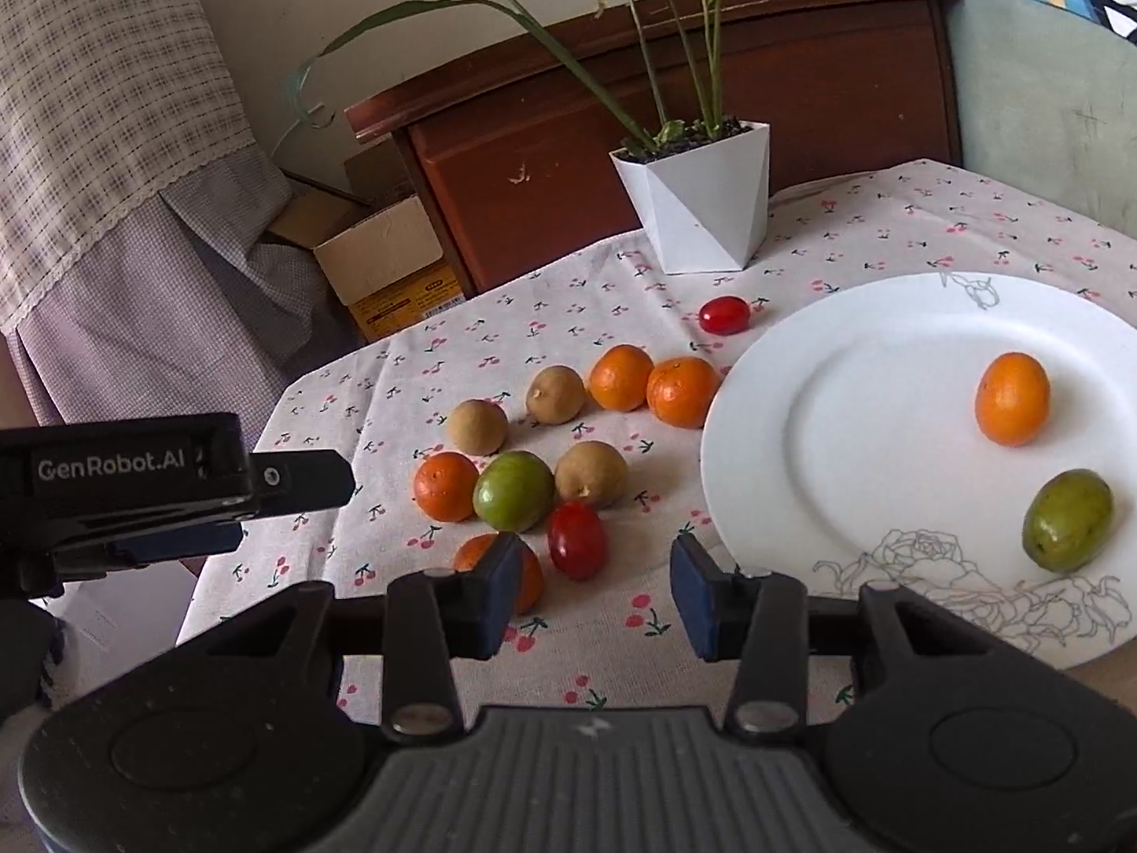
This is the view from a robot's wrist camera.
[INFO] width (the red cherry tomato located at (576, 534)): 2.1 cm
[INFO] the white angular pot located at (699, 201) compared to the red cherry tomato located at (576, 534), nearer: The red cherry tomato
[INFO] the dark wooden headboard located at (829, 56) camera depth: 36.4 cm
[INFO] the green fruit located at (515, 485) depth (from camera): 21.7 cm
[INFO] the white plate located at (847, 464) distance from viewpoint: 19.8 cm
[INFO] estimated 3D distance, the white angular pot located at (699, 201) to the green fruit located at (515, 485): 20.9 cm
